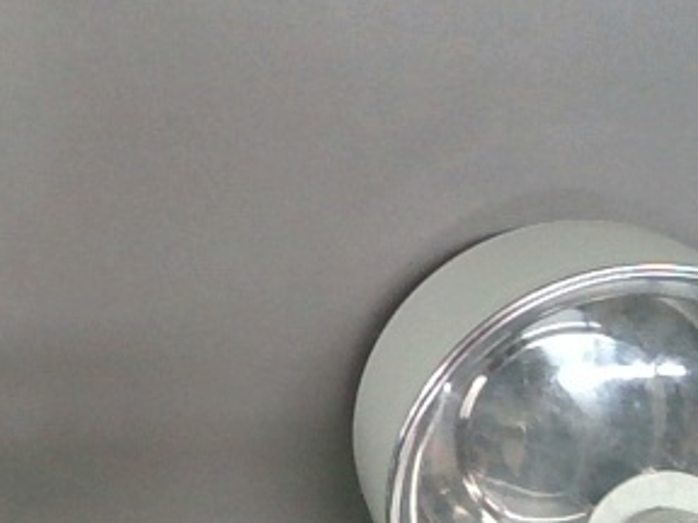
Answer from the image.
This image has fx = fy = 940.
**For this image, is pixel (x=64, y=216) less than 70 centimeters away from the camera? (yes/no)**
yes

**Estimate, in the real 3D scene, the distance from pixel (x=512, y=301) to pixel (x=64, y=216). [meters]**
approximately 0.262 meters

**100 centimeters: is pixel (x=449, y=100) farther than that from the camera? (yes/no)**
no

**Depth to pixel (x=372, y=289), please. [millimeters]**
approximately 575 millimeters

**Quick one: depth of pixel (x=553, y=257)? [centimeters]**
approximately 49.5 centimeters

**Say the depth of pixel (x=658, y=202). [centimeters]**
approximately 58.7 centimeters

